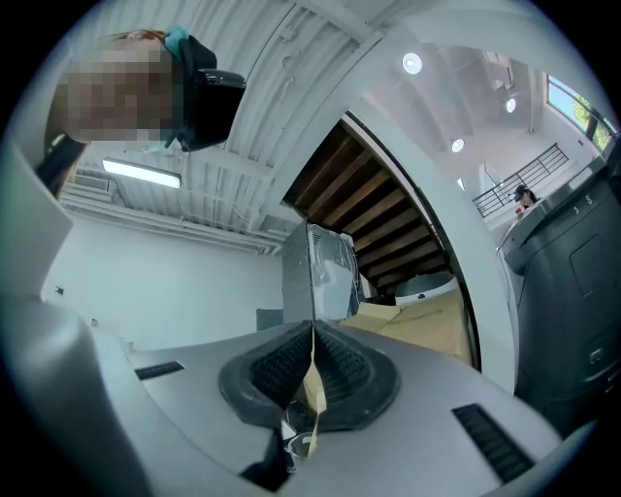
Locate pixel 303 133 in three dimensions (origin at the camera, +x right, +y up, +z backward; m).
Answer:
(-0.088, 1.075, -1.151)

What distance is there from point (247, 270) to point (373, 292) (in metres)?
2.396

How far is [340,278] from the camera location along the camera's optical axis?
3.612ft

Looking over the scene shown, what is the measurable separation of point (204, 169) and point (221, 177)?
25.7cm

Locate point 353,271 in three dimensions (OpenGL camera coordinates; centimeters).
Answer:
(35.7, -19.1, -124.6)

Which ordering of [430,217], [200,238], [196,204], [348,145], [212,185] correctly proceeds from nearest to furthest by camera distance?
[348,145] < [430,217] < [212,185] < [196,204] < [200,238]

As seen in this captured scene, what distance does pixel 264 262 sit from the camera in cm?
292.7

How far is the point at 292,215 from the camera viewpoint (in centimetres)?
217.0

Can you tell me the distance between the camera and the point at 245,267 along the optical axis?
8.705 feet

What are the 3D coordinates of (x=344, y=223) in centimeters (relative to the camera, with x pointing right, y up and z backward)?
(45.9, 36.7, -204.7)

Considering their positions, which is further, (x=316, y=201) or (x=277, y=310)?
(x=277, y=310)

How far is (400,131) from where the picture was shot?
0.525 metres

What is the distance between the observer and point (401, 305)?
753mm

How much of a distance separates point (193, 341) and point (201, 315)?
0.417 m

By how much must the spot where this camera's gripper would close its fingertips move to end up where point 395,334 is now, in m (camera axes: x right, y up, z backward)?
(0.229, -0.175, -0.224)

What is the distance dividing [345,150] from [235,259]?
2.522m

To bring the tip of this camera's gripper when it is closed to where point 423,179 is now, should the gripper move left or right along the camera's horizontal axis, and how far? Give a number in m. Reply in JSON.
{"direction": "right", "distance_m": 0.413}

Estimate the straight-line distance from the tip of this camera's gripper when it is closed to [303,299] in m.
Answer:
0.982

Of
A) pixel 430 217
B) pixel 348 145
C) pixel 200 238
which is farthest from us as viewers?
pixel 200 238

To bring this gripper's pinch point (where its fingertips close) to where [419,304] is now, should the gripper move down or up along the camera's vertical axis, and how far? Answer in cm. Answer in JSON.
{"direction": "down", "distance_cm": 20.2}

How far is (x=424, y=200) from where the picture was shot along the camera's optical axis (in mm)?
1556

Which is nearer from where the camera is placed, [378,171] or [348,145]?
[348,145]

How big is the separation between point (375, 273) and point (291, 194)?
6.017 feet

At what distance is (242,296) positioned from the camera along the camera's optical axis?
93.89 inches

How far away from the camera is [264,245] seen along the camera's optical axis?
2.661 m

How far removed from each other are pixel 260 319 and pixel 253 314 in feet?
0.754

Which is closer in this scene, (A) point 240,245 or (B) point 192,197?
(B) point 192,197
